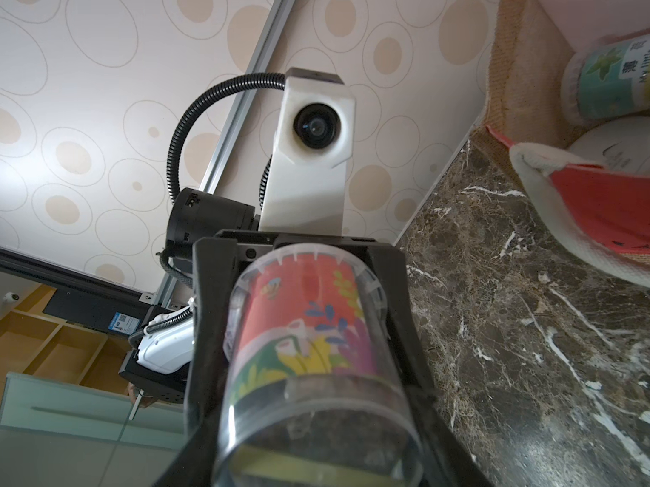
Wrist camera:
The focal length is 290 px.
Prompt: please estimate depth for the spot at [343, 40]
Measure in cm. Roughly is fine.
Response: Looks like 53 cm.

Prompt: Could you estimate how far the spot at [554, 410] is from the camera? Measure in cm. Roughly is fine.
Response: I'd say 31 cm.

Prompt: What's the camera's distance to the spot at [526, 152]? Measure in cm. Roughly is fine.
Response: Somewhere near 18 cm.

